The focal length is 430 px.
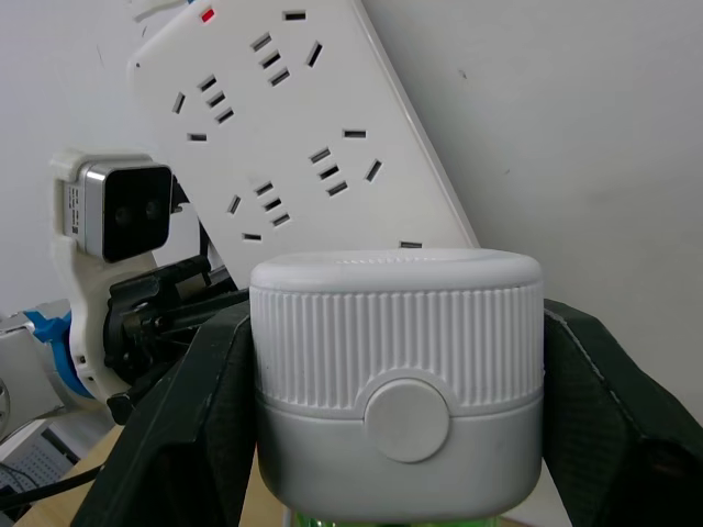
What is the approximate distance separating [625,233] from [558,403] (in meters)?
0.146

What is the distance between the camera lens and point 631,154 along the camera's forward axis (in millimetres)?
170

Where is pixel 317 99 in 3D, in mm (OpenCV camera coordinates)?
(-12, -62, 163)

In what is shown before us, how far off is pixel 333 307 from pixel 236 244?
0.134m

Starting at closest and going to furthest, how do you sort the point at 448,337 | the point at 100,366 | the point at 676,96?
the point at 448,337
the point at 676,96
the point at 100,366

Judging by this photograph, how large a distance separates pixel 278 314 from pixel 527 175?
16.0 centimetres

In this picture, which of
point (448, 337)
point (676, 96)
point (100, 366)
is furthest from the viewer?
point (100, 366)

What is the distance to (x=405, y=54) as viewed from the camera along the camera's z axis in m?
0.188

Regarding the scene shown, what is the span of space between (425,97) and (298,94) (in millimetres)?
63

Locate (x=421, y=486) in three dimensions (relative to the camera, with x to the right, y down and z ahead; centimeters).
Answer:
(1.2, 3.7, 7.1)

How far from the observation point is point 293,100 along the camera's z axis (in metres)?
0.165

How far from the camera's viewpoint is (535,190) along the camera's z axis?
0.643 ft

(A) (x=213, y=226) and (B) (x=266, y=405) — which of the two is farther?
(A) (x=213, y=226)

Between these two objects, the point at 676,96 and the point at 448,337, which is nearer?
the point at 448,337

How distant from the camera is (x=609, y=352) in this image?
68 millimetres

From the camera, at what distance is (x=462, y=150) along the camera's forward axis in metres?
0.201

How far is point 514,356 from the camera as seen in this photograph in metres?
0.071

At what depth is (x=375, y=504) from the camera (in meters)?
0.072

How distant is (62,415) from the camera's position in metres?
0.237

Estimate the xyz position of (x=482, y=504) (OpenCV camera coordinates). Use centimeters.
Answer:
(2.2, 4.1, 7.2)

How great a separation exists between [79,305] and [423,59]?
0.189m

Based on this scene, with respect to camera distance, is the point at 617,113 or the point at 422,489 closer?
the point at 422,489

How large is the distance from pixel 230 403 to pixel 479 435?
0.041 meters
